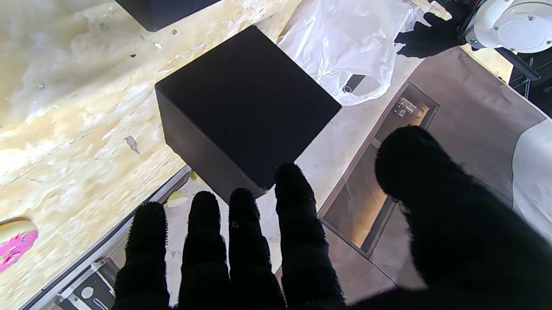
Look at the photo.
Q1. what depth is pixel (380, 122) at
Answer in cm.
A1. About 76 cm from the camera.

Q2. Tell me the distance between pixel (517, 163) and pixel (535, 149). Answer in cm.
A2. About 13 cm, straight-line.

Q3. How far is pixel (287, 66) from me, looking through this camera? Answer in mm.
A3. Roughly 266 mm from the viewpoint.

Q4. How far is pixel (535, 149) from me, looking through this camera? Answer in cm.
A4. Depth: 84 cm.

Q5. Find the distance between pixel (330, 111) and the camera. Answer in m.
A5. 0.26 m.

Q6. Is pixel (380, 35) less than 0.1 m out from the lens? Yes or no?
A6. no

